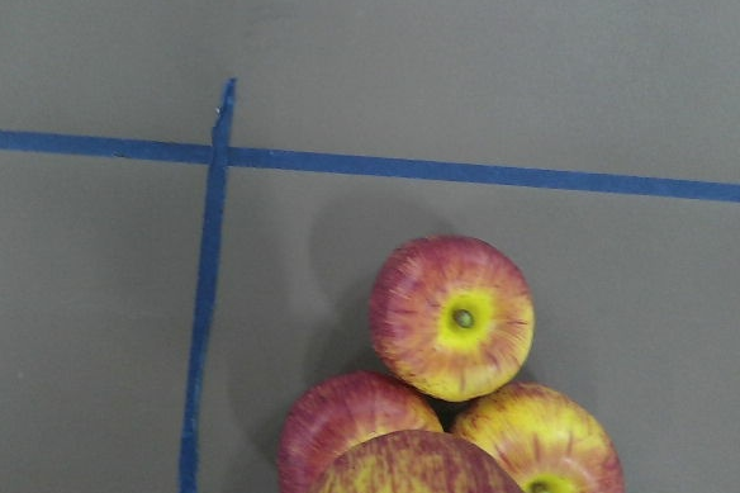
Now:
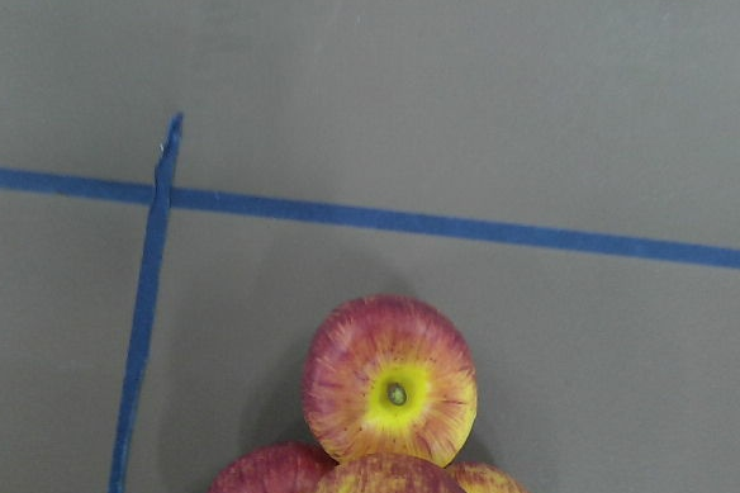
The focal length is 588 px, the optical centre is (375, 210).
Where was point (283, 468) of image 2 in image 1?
[361, 389]
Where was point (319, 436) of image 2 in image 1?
[395, 359]
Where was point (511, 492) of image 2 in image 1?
[567, 402]
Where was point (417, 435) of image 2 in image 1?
[486, 352]
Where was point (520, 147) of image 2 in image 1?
[550, 99]
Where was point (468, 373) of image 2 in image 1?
[527, 297]
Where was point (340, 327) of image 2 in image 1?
[409, 261]
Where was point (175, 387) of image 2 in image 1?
[244, 332]
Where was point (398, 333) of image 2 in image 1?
[464, 264]
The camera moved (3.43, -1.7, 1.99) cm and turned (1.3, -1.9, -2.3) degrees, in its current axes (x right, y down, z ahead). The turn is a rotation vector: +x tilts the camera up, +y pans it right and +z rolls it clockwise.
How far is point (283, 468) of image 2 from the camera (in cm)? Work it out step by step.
Match in image 1: (361, 389)
Lens distortion: small
Without the rotation = (361, 389) rotated by (-1.3, 1.9, 2.3) degrees = (373, 403)
Parallax in x = 373 - 283 = 90 px
Pixels from centre = 373 - 375 = -2 px
Depth = (focal length × move right - pixels from centre × move ahead) / parallax = (588 × 3.43 - (-2) × 1.99) / 90 = (2016.84 - (-3.98)) / 90 = 2020.82 / 90 = 22.5 cm
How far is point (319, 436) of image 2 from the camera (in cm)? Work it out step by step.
Match in image 1: (395, 359)
Lens distortion: small
Without the rotation = (395, 359) rotated by (-1.3, 1.9, 2.3) degrees = (408, 375)
Parallax in x = 408 - 319 = 89 px
Pixels from centre = 408 - 375 = 33 px
Depth = (focal length × move right - pixels from centre × move ahead) / parallax = (588 × 3.43 - 33 × 1.99) / 89 = (2016.84 - 65.67) / 89 = 1951.17 / 89 = 21.9 cm
